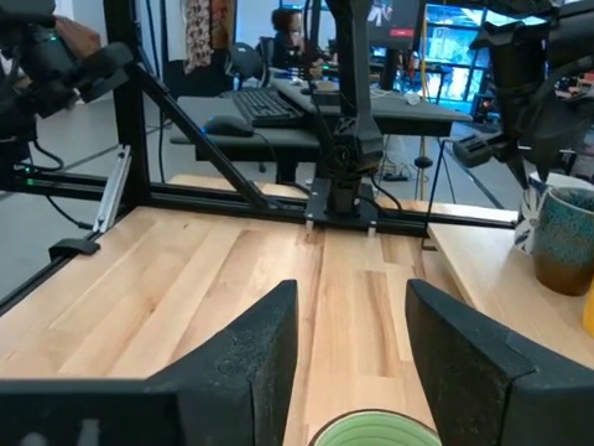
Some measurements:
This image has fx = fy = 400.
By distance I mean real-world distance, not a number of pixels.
Between point <306, 89> and point <198, 223>, how far is it? Round it. -> 69 cm.
Based on this photo, what's the distance between point <182, 253> and point <147, 39>? Round it. -> 35 cm.
How far does point <66, 265> lie from the point of view of this shot? Round it. -> 54 cm.
Less than 30 cm between the lens and point <147, 39>? Yes or no? -> No.
Which is at a greater distance from the camera, point <198, 223> or point <182, 253>? -> Point <198, 223>.
In this picture, how far from the camera is point <506, 363>? Round it. -> 6 cm.
Which of the two, point <155, 263> or point <306, 89>, is further from the camera? -> Point <306, 89>.
What's the as-the-crow-flies distance from point <506, 363> to point <66, 265>? Round it. -> 58 cm.
